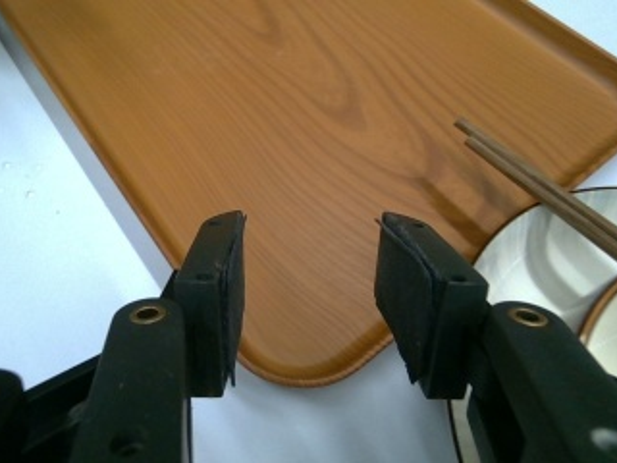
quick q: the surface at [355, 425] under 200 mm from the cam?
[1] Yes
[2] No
[1] Yes
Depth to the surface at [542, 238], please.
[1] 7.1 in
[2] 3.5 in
[1] 7.1 in
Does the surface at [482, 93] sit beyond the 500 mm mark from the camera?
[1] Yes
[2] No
[2] No
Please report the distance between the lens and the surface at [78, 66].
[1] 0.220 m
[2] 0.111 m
[1] 0.220 m
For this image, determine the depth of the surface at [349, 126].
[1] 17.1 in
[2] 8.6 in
[2] 8.6 in
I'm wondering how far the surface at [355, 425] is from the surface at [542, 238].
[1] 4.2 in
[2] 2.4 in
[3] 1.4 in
[1] 4.2 in
